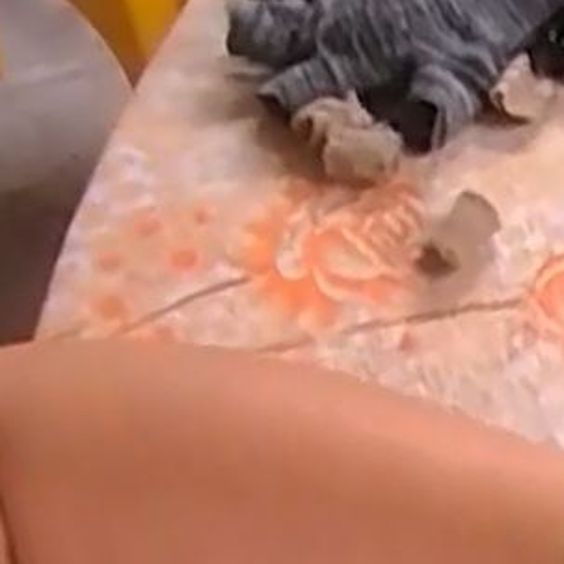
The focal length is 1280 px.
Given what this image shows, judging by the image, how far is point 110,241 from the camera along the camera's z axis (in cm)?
43.8

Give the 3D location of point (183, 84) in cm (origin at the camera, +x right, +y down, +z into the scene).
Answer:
(-3.8, -7.6, 49.0)

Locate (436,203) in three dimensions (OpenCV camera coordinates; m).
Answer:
(0.053, -0.026, 0.434)

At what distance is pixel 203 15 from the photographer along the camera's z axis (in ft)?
1.669

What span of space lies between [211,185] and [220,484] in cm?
18.1

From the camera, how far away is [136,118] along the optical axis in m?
0.476

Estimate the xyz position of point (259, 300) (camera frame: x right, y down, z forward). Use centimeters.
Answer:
(-0.7, 0.6, 41.9)

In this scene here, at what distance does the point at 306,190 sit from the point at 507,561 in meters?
0.212

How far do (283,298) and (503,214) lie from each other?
0.078m

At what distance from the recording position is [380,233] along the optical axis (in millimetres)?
431

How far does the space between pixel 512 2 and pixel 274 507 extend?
0.822ft

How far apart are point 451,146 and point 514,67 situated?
4.0 centimetres

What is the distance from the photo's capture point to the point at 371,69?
17.84 inches

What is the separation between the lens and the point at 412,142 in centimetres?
45.3

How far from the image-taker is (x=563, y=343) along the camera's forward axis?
393 millimetres

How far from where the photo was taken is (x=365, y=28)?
45.7 centimetres

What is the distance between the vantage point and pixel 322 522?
0.280 meters
